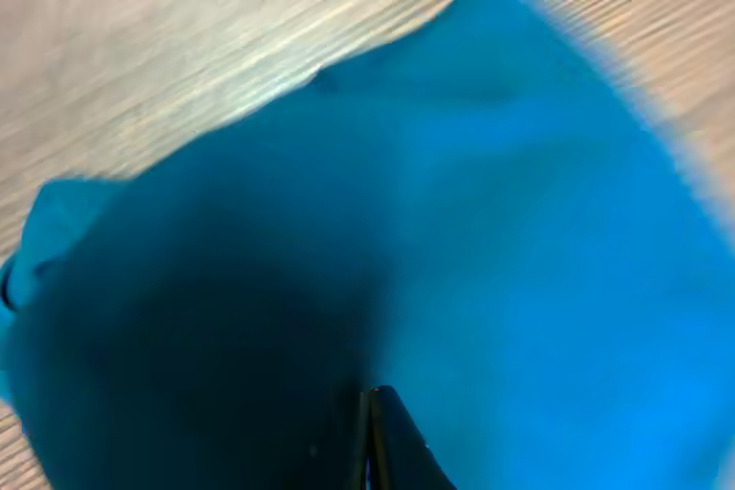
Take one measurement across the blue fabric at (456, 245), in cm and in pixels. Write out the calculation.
True span: about 32.8 cm
Edge pixels: (21, 245), (727, 245)
Span in pixels = 727 - 21 = 706 px
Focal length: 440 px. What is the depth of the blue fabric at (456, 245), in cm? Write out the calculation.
Distance from the camera = focal length * true span / span in pixels = 440 * 32.8 / 706 = 20.4 cm
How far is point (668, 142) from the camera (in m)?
0.23
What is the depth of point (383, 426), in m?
0.07
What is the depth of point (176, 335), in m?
0.18
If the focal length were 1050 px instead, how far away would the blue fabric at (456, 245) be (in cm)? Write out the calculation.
Distance from the camera = focal length * true span / span in pixels = 1050 * 32.8 / 706 = 48.8 cm
